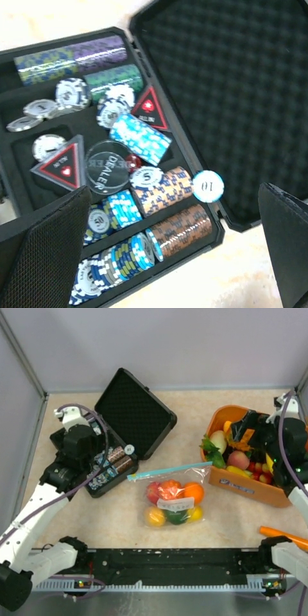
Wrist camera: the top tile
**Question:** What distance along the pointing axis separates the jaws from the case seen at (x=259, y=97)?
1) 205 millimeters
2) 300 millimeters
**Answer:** 1) 205 millimeters

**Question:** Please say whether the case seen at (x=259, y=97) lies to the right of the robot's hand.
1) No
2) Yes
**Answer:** 2) Yes

